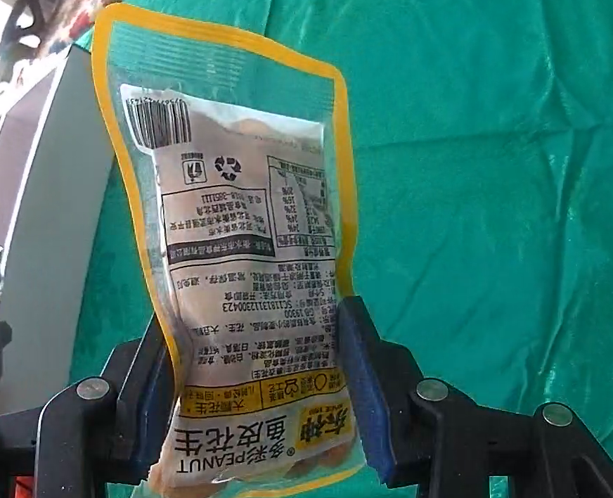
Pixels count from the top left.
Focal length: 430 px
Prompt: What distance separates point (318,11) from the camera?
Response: about 12.5 in

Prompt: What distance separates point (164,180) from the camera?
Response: about 3.7 in

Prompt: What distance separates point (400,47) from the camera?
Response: about 10.3 in

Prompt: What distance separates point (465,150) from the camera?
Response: about 8.7 in

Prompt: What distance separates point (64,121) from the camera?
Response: about 16.1 in

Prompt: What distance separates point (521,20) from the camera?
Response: about 8.3 in

